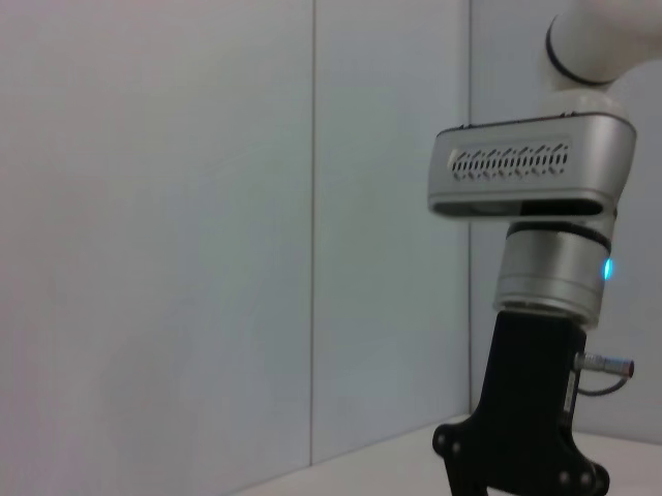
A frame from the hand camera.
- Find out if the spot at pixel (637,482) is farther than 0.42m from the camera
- Yes.
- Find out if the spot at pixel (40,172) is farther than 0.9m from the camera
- No.
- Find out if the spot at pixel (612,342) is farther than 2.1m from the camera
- No.
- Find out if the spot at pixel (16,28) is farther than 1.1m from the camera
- No.
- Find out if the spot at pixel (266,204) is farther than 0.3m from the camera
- Yes.
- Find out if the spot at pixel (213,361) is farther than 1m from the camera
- No.
